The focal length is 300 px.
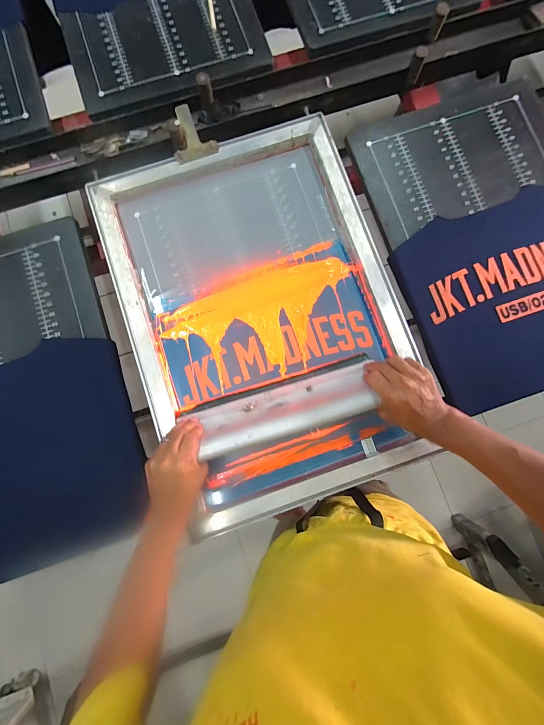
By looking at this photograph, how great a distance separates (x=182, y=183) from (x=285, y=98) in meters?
0.277

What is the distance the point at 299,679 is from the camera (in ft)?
0.690

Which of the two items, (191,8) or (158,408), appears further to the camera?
(191,8)

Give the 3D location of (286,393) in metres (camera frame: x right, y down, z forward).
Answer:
(0.023, 0.051, 0.484)

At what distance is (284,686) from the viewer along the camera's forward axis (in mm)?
208

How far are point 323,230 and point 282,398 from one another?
1.099 feet

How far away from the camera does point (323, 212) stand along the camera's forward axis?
0.572m

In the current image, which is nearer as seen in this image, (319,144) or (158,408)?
(158,408)

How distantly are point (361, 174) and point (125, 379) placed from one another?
23.40 inches

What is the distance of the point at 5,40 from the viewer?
606 mm

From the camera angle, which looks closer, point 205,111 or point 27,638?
point 205,111

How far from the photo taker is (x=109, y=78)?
599 mm

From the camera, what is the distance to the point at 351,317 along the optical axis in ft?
1.792

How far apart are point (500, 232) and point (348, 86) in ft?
1.344

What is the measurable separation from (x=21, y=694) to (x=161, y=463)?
1.418 metres

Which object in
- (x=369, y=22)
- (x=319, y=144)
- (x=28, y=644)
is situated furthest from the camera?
(x=28, y=644)

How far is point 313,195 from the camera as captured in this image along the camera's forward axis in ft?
1.887

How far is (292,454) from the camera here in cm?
51.8

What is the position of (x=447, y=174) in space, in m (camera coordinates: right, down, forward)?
(0.346, -0.369, 0.584)

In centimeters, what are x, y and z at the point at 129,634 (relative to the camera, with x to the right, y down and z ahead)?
(-15.9, 30.3, 33.1)

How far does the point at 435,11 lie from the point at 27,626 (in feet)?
7.423

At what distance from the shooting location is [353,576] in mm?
295

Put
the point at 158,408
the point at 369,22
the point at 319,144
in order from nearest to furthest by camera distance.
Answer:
the point at 158,408
the point at 319,144
the point at 369,22
